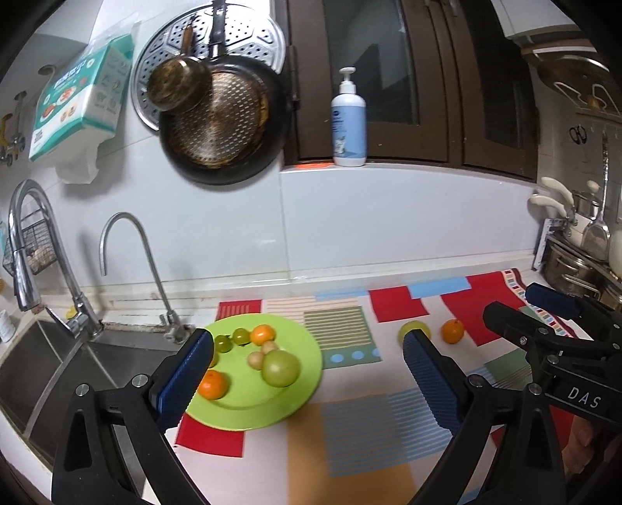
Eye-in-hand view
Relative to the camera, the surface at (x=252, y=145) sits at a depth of 31.7cm.
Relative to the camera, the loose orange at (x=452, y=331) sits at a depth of 31.6cm.
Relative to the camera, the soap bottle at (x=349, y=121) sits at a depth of 34.8cm.
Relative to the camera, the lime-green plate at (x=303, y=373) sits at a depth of 29.3cm.
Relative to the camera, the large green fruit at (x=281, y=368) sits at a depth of 27.0cm.
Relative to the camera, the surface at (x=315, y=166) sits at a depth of 39.8cm.
